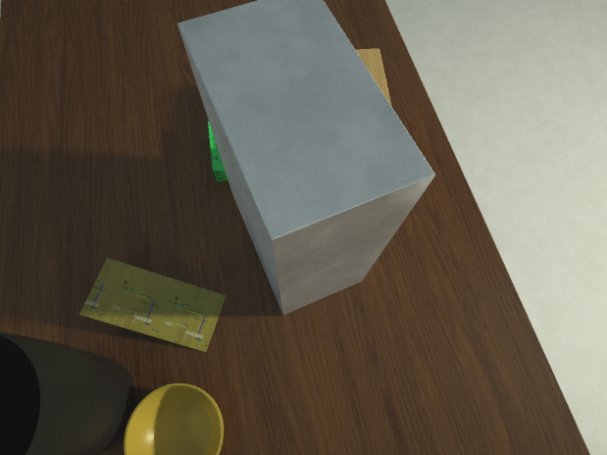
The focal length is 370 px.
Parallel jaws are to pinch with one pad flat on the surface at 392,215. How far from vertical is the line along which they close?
~90°
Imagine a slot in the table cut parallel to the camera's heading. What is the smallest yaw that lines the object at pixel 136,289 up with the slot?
~78°
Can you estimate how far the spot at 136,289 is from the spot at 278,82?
~30cm
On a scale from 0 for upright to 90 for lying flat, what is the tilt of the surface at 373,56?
~90°
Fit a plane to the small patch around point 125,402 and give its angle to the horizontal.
~86°
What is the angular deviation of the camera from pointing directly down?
~22°
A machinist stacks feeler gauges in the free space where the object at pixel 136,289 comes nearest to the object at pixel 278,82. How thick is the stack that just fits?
~5cm
